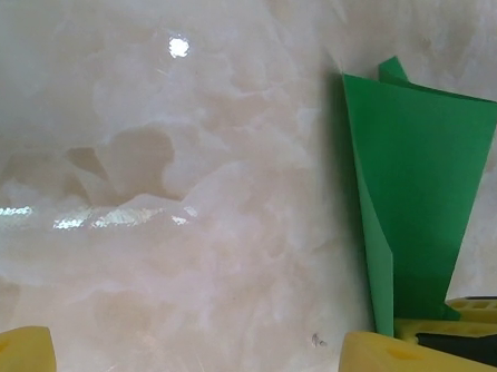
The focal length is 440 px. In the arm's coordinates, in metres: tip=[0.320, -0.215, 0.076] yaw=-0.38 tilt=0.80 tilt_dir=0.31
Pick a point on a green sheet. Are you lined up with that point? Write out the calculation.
Green sheet: at (420, 137)
Where the gripper would land if lowered vertically: (77, 297)
Offset right in the picture: about 0.162 m
Offset up in the picture: about 0.063 m
Picture right, in the arm's axes = (cos(yaw), sin(yaw)) = (cos(-0.38), sin(-0.38)) = (0.929, -0.371)
Picture up, in the arm's axes = (-sin(yaw), cos(yaw)) = (0.371, 0.929)
Move = offset right * picture right + offset up * picture up = 0.162 * (0.929, -0.371) + 0.063 * (0.371, 0.929) = (0.174, -0.002) m
Goal = tip + move = (0.320, -0.215) + (0.174, -0.002) = (0.494, -0.217) m
Distance to move = sqrt(0.174^2 + (-0.002)^2) = 0.174 m
Lined up (within 0.02 m)? 0.174 >= 0.02, so no
